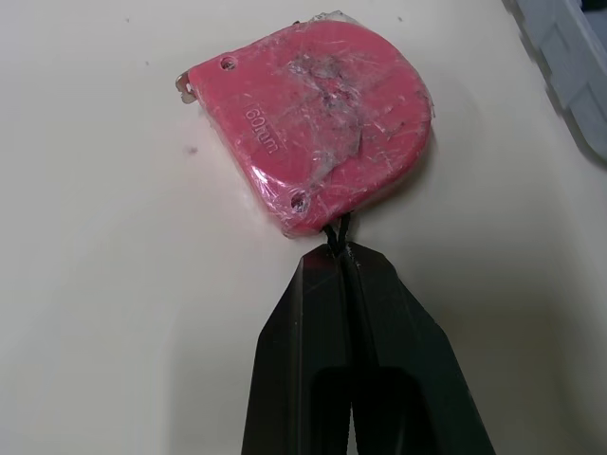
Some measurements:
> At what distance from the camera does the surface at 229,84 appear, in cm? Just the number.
10.2
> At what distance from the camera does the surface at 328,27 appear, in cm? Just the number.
10.9
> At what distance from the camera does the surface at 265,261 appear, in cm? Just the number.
10.1
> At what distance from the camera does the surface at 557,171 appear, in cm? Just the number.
11.5
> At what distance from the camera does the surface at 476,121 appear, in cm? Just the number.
12.0
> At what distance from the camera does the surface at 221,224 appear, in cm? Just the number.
10.5
